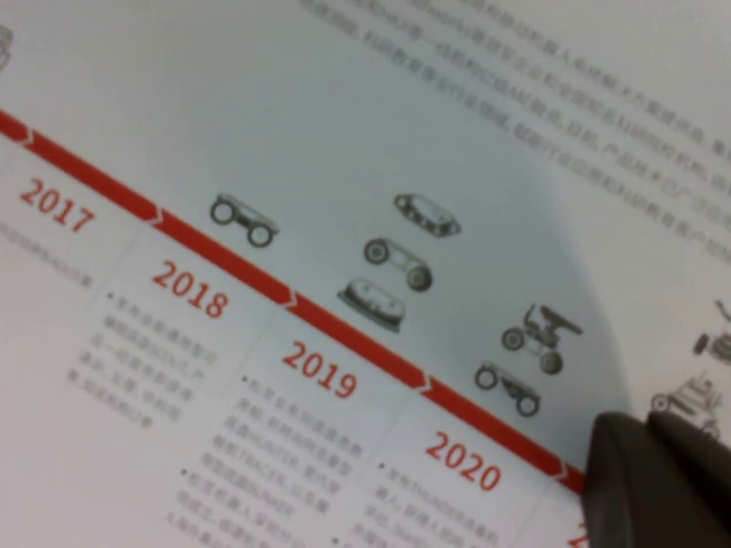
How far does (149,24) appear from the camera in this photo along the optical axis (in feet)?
0.43

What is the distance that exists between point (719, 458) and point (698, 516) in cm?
1.7

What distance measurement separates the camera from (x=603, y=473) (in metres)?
0.11

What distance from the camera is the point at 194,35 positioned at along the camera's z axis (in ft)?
0.43

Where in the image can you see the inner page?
(287, 287)

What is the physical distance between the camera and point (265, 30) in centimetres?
13.1

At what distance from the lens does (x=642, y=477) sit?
0.315 feet

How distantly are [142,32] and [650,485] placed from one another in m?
0.12

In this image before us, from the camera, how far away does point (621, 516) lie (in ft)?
0.31

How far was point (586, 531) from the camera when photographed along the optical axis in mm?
121

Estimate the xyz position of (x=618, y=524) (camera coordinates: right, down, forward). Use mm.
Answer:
(35, 33, 97)

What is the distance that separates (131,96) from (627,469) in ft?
0.35

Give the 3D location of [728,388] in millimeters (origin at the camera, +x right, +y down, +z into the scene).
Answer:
(66, 18, 126)

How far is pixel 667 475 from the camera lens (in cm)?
9.7
